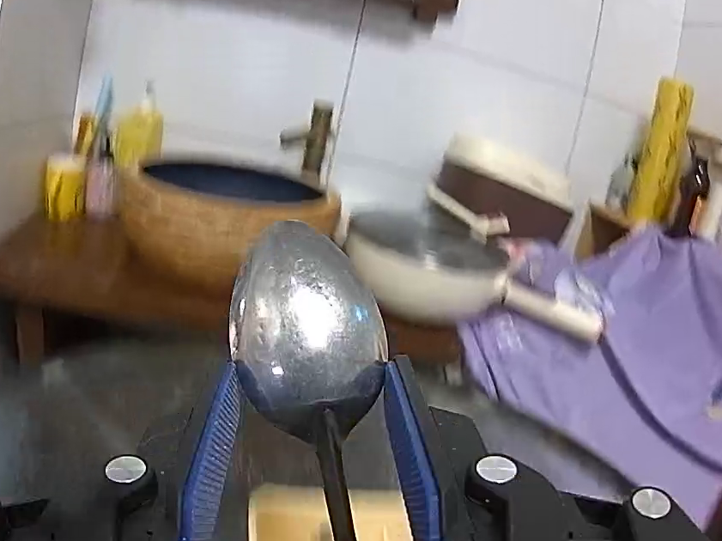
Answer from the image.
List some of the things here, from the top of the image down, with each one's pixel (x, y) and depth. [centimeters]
1. brown round basin: [195, 221], 74.3 cm
2. white frying pan: [419, 267], 77.5 cm

